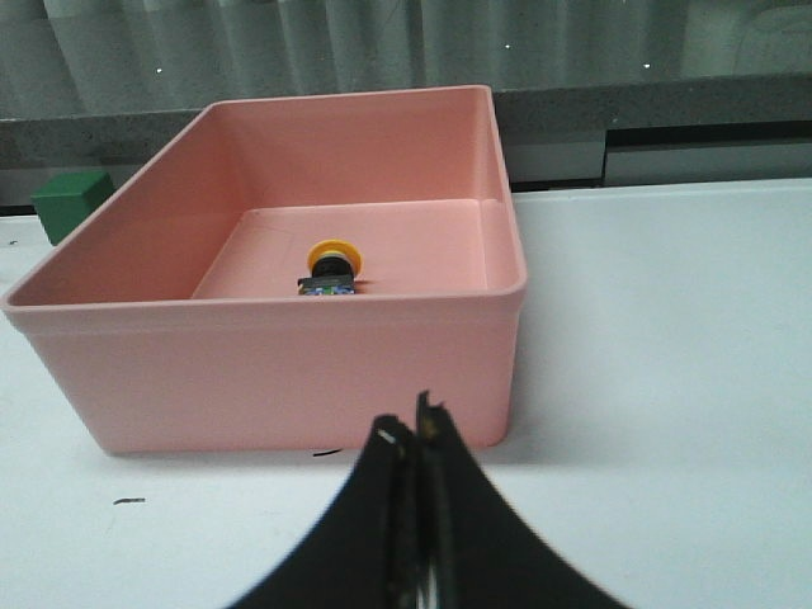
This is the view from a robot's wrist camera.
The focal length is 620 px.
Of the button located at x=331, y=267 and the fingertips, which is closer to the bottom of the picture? The fingertips are closer to the bottom edge than the button located at x=331, y=267.
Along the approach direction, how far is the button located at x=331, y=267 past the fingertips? Approx. 30.3cm.
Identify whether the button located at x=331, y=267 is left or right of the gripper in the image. I'm going with left.
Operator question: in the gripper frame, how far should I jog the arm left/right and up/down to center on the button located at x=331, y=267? Shift 5.3cm to the left and 6.3cm down.
